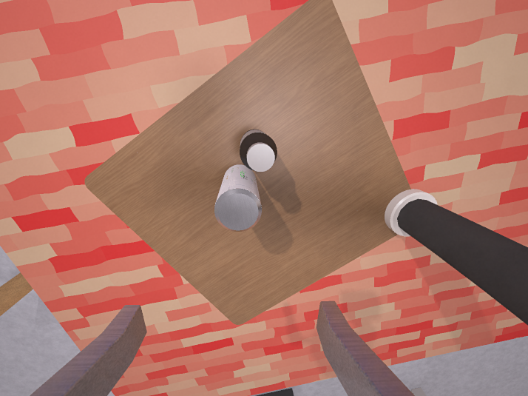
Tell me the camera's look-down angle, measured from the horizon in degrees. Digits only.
69
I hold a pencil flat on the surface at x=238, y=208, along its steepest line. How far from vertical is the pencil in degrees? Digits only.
90
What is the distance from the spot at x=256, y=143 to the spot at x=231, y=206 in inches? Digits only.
2.8
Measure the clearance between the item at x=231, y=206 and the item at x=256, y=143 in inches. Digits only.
0.5
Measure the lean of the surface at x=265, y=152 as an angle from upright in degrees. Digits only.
90
